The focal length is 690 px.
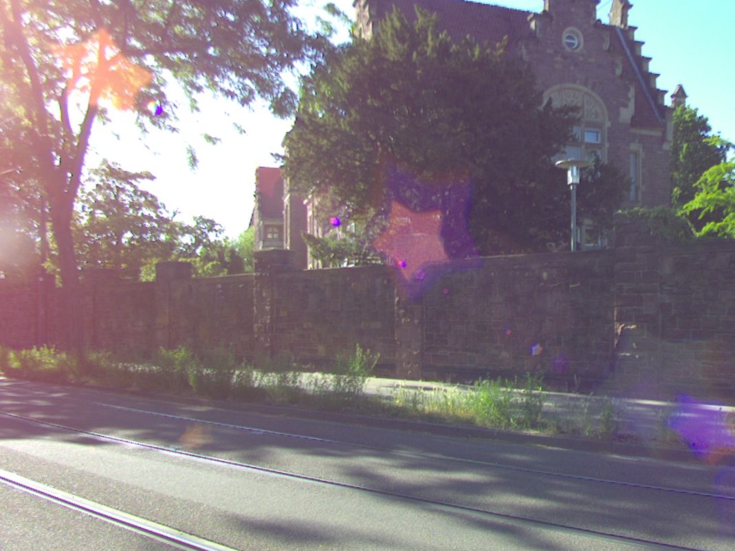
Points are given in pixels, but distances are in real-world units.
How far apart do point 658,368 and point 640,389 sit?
1.44ft

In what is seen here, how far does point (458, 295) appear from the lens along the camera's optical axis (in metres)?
12.6

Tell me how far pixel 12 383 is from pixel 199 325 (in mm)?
4329

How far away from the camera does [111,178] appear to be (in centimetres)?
4660

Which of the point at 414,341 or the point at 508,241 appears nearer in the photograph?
the point at 414,341

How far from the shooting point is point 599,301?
10.5 m

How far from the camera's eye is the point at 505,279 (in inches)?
467

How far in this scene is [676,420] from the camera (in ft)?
26.3

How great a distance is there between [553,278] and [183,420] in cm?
616

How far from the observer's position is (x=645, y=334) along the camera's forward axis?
32.1 feet

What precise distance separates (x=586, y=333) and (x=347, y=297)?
5755mm

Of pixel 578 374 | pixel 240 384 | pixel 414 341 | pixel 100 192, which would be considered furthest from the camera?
pixel 100 192

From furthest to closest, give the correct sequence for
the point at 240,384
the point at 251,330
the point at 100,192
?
the point at 100,192
the point at 251,330
the point at 240,384

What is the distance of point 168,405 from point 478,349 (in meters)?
5.45

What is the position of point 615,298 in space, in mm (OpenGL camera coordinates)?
(3872, -345, -10282)

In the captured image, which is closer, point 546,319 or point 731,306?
point 731,306

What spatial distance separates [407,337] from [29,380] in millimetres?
9500

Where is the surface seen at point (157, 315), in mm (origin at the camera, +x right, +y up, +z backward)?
(-5875, -1136, -20595)

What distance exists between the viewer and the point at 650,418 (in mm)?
8174

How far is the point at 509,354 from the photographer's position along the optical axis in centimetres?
1169

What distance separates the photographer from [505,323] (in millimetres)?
11813

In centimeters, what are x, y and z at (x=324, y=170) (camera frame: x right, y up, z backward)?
(-114, 285, -1966)

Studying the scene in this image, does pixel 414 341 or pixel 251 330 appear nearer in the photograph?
pixel 414 341
